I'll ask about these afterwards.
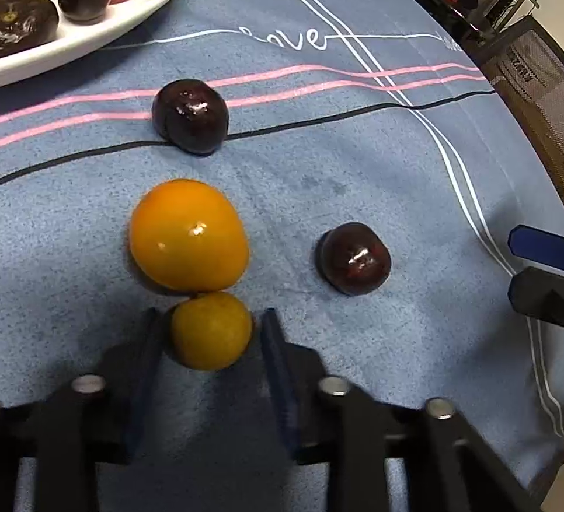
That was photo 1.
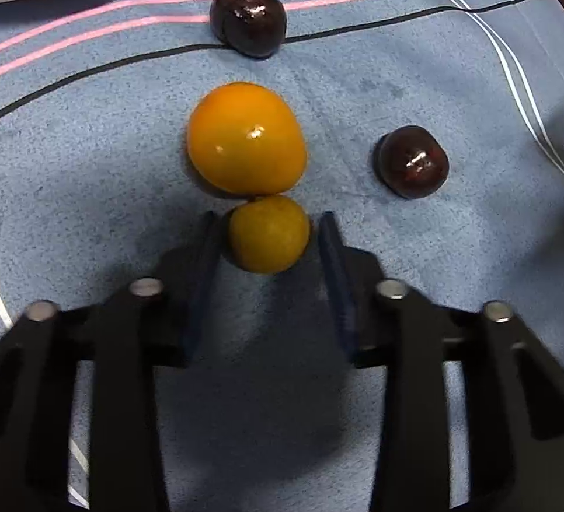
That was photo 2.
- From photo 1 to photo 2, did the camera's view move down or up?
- Down.
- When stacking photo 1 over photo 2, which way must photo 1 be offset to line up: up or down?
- Up.
